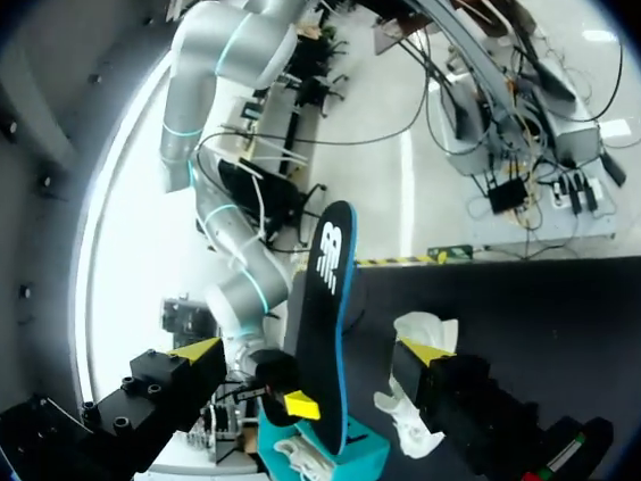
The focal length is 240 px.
nearer to lens (the spot at 294,234 / the spot at 381,374) = spot at 381,374
nearer to lens (the spot at 357,316 / the spot at 466,188) = spot at 357,316
nearer to lens (the spot at 313,61 / the spot at 483,126) = spot at 483,126
the spot at 309,131 observed depth (centimeters) = 317
measured distance the spot at 309,131 to the spot at 294,234 (centimeters) = 156
